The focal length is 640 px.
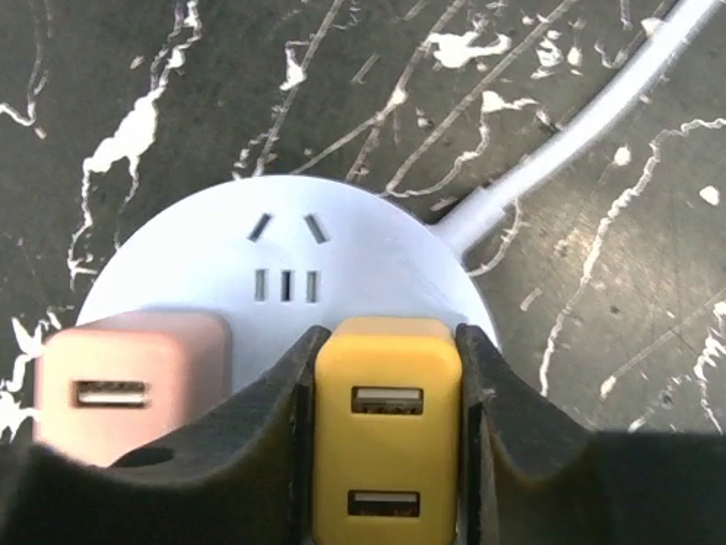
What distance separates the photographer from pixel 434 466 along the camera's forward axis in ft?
0.341

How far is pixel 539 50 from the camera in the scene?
6.81 inches

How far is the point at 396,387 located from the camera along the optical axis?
0.348 feet

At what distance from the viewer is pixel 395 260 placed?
15.4cm

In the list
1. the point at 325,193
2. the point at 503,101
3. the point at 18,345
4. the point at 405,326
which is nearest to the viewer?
the point at 405,326

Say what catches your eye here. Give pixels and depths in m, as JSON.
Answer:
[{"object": "pink plug", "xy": [129, 383], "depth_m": 0.115}, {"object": "yellow plug", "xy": [387, 437], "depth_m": 0.105}, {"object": "round white socket", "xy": [289, 237], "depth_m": 0.156}]

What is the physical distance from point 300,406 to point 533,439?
0.035 m

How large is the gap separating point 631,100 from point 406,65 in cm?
6.4

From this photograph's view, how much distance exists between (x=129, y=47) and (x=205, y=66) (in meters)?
0.024

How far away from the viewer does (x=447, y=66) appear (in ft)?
0.583

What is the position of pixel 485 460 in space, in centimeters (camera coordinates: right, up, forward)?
(1.4, -2.1, 7.0)

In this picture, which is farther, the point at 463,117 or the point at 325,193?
the point at 463,117

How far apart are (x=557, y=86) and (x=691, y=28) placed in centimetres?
4.0

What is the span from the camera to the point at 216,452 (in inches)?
3.07

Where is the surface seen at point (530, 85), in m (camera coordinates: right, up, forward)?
(0.048, 0.053, 0.174)

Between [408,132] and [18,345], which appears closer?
[408,132]

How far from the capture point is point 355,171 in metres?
0.184

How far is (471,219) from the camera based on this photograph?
0.179 m
